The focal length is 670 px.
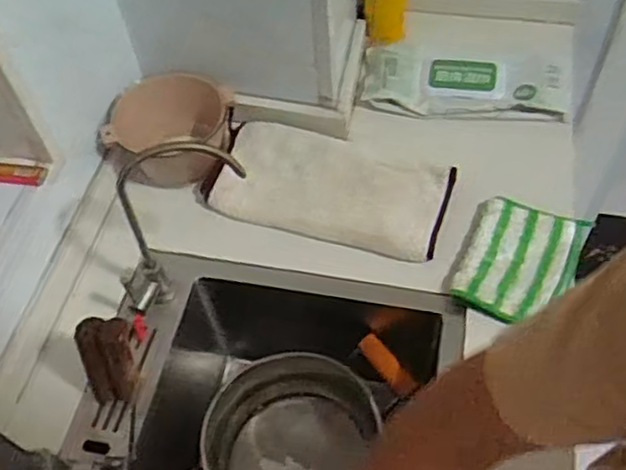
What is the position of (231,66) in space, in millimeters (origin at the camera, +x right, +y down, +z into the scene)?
(-138, -285, 1134)

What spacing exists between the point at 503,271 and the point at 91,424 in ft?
1.615

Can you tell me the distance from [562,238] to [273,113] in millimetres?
409

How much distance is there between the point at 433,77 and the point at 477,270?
32.5cm

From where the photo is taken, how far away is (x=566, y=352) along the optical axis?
0.339m

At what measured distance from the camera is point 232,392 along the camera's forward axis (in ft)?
2.883

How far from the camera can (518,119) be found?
93.4cm

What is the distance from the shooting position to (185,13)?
1.029 meters

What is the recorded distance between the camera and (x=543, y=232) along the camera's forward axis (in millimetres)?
800

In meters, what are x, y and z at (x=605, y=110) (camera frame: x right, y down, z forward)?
(0.530, -0.226, 1.215)

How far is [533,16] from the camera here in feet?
3.466

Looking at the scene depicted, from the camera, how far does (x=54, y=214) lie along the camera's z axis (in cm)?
79.9

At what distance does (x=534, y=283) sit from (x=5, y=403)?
23.51 inches

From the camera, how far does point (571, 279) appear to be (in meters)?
0.762

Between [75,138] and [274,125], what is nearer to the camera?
[75,138]

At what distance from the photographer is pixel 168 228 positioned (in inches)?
33.97

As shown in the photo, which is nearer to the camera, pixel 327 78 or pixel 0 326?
pixel 0 326

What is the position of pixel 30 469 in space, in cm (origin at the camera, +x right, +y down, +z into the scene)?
(-23.9, 19.8, 56.6)

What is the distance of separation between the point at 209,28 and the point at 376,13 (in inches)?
10.40

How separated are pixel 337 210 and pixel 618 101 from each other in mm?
661

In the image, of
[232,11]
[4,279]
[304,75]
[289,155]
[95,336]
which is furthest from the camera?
[304,75]

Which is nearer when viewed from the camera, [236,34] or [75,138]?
[75,138]

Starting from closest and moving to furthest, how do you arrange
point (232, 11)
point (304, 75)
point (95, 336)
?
point (95, 336), point (232, 11), point (304, 75)
